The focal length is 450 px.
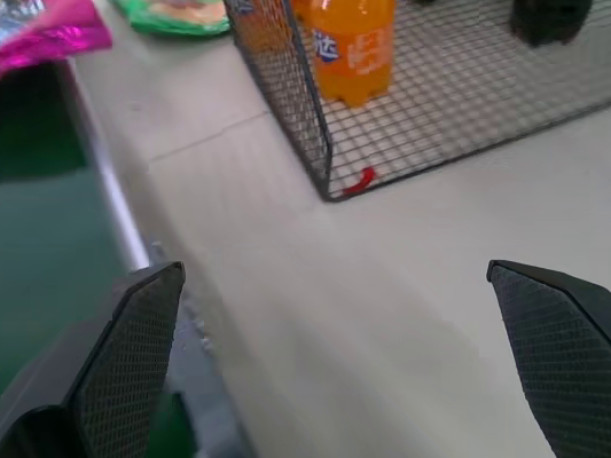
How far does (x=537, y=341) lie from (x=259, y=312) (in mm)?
180

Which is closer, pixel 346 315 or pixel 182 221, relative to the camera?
pixel 346 315

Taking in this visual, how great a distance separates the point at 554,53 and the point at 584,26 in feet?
0.172

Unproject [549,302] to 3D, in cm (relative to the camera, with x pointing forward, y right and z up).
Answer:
(8.2, 4.4, -1.3)

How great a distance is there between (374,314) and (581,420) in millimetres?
168

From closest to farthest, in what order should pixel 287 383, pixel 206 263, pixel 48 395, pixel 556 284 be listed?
1. pixel 48 395
2. pixel 556 284
3. pixel 287 383
4. pixel 206 263

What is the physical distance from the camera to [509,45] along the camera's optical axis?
15.27 inches

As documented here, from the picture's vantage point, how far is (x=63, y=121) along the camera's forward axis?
274 millimetres

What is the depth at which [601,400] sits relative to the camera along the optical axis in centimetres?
6.8

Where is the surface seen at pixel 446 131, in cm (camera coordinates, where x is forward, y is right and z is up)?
(32.5, 10.1, 7.0)

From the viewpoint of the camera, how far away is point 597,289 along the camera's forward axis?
0.078 metres

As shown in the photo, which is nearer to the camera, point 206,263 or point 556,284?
point 556,284

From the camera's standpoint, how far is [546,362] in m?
0.083

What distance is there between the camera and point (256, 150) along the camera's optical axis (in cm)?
34.4

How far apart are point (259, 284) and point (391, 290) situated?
0.246 feet

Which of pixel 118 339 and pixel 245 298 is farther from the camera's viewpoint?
pixel 245 298

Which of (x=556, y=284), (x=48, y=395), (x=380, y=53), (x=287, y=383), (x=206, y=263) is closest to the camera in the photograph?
(x=48, y=395)

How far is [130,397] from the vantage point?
73mm

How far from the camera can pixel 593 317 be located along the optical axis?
0.071 meters

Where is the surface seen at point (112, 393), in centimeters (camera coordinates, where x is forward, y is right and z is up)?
(6.7, -2.9, -2.5)

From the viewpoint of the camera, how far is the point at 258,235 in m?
0.287

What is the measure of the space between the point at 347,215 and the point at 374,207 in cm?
1.8

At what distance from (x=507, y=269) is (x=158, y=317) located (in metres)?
0.074
